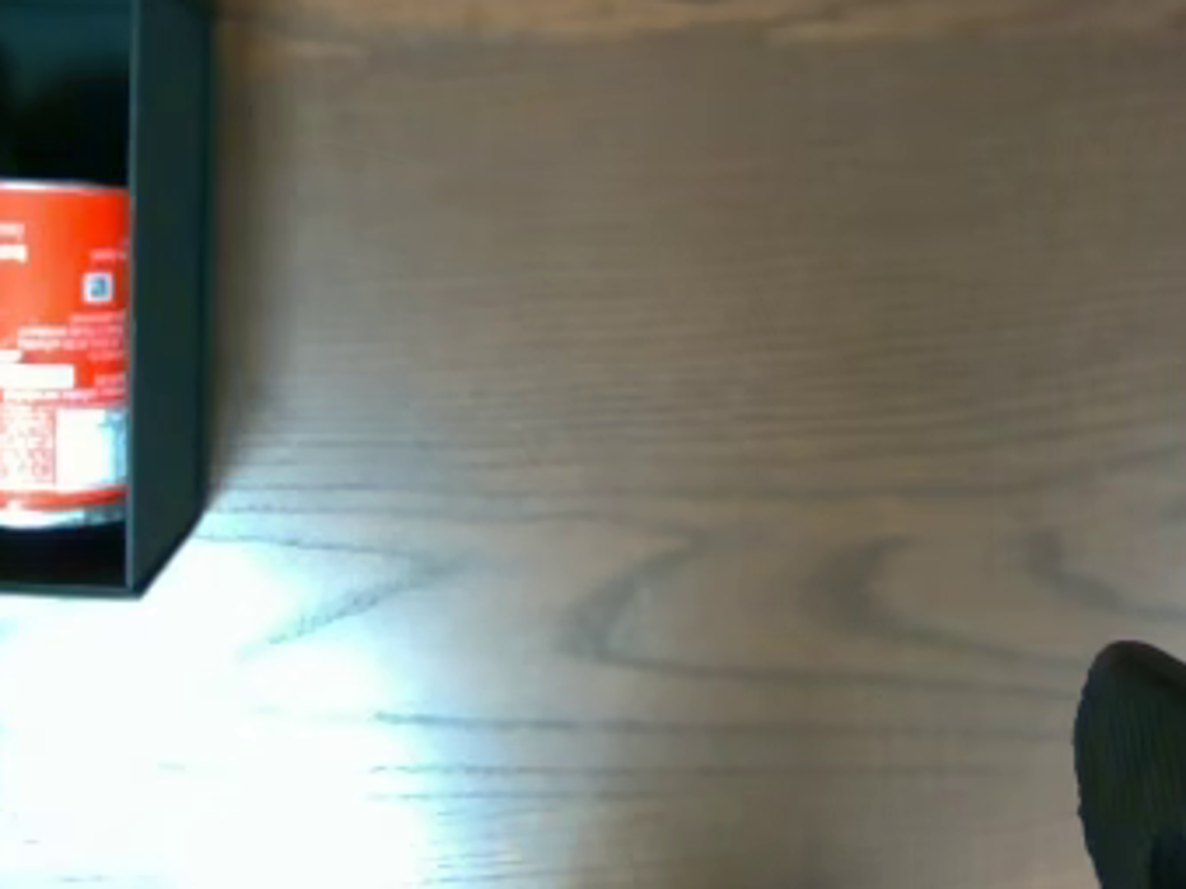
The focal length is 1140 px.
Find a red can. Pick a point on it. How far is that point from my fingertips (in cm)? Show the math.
Where the fingertips would meet: at (508, 735), depth ≈ 9.5 cm
Red can: at (36, 246), depth ≈ 32.9 cm
Ahead = object depth - fingertip depth = 32.9 - 9.5 = 23.4 cm
Right of the fingertips ≈ -13.8 cm
Down from the fingertips ≈ -5.5 cm
Straight-line distance = √(ahead² + right² + down²) = √(23.4² + (-13.8)² + (-5.5)²) = 27.7 cm
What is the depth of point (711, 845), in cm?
43.1
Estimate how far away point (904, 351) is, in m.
0.41
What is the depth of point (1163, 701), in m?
0.08
